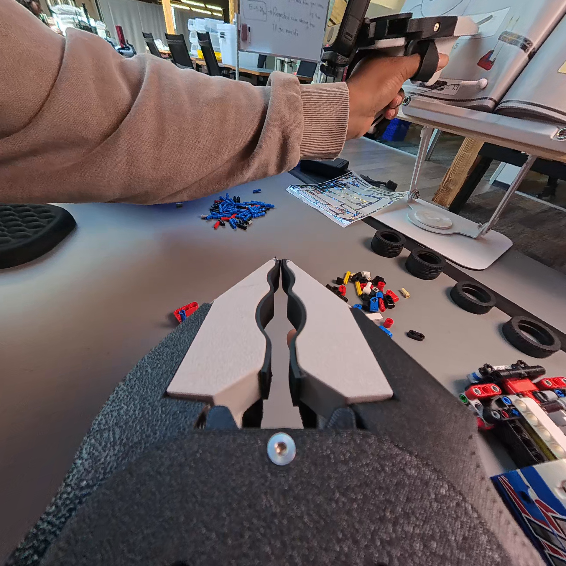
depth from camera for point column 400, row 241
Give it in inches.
About 13.2 inches.
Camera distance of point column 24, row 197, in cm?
About 24.7 centimetres.
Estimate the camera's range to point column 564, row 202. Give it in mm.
About 2686 millimetres.
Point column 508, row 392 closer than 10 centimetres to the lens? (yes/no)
No.
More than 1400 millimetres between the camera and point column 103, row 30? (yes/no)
Yes.
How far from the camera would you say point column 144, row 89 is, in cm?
About 23.0 centimetres.
